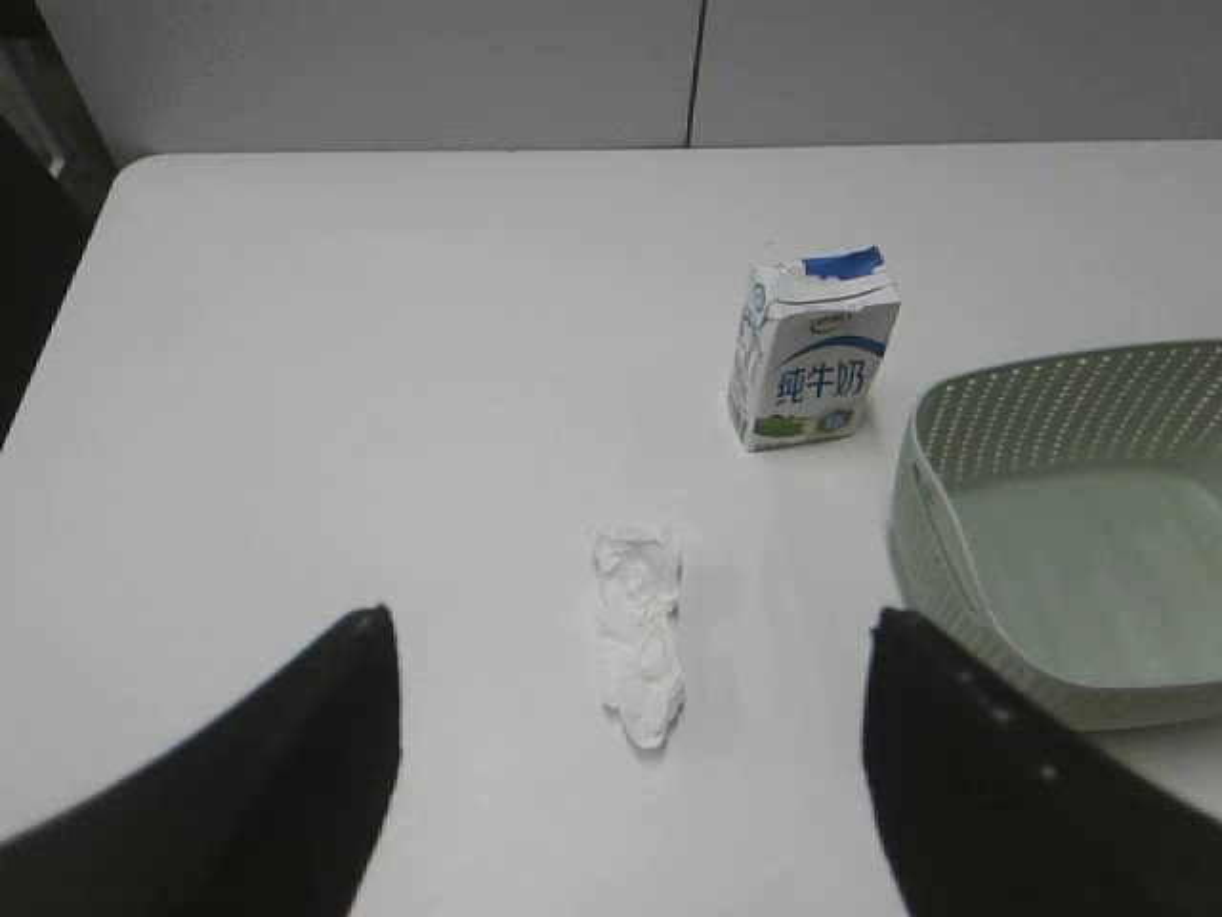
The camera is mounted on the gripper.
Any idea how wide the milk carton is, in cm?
7.6 cm
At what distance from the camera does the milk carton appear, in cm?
43.9 cm
